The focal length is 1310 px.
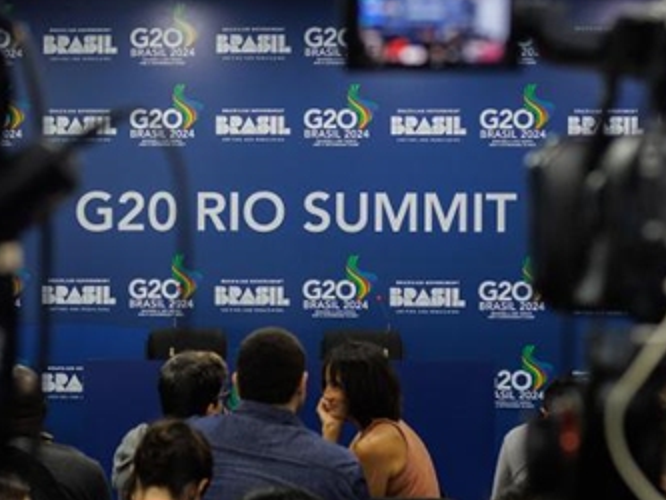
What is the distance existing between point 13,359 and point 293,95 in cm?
712

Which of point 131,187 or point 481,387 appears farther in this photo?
point 131,187

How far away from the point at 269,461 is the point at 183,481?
0.52m

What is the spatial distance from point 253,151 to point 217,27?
0.82 m

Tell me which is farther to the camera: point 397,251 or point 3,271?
point 397,251

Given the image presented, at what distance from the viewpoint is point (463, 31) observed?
4.17 ft

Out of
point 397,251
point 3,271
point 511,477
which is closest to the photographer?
point 3,271

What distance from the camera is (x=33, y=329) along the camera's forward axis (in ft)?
25.4

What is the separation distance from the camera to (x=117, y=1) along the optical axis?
26.7ft

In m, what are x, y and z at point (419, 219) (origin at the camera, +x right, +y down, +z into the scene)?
(0.53, -0.19, 8.11)

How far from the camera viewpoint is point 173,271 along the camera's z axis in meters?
7.99

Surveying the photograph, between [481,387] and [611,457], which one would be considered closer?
[611,457]

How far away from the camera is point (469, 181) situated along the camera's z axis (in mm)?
8110

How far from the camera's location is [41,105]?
1086mm

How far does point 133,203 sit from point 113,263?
39cm

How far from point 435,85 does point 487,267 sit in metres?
1.15

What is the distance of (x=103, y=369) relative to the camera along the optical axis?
256 inches

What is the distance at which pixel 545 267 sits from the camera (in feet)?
3.79

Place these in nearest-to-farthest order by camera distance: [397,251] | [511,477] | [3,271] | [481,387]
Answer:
[3,271]
[511,477]
[481,387]
[397,251]

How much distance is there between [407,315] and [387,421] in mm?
3940

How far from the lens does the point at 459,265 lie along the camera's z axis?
26.4ft

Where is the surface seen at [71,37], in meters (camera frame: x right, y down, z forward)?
(-1.65, -1.34, 8.15)

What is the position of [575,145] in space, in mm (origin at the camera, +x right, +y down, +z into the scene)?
(214, -94, 1176)
